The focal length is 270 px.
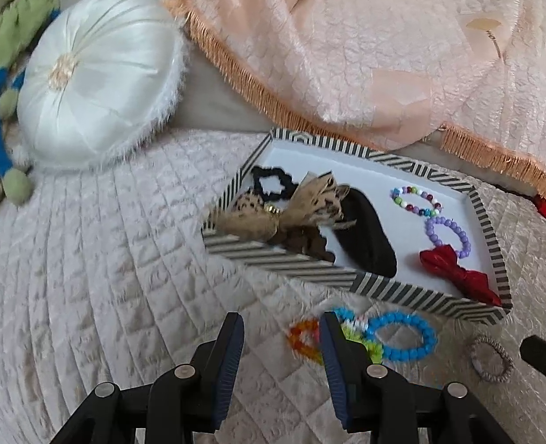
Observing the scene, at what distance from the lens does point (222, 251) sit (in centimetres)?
25.6

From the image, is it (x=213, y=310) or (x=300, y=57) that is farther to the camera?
(x=300, y=57)

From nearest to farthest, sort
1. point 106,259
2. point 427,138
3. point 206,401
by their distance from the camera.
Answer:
point 206,401 < point 106,259 < point 427,138

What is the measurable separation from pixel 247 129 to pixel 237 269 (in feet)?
1.116

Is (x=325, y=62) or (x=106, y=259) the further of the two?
(x=325, y=62)

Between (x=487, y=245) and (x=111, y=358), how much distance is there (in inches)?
17.04

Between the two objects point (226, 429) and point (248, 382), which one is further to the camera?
point (248, 382)

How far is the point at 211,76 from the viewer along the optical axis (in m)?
0.451

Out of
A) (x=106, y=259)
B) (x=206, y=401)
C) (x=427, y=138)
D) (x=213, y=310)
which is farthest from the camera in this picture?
(x=427, y=138)

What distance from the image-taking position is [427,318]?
22.2cm

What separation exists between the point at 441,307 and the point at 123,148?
47.1cm

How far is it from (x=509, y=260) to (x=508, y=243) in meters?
0.040

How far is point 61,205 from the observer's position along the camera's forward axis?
0.324m

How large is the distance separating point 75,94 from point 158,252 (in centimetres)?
31.6

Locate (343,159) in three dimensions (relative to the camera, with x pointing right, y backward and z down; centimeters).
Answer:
(10.4, -39.2, -9.5)

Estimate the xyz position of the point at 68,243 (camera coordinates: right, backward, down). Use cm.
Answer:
(-25.7, -27.1, 1.9)

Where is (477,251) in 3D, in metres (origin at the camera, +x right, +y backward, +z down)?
(0.267, -0.283, 0.031)

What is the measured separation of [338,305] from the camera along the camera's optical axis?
0.766 ft

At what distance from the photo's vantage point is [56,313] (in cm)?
20.2

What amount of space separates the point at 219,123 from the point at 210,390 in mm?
521

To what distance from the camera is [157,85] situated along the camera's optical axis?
1.164 feet

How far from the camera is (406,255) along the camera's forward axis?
275 millimetres

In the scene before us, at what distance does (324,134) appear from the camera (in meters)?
0.462
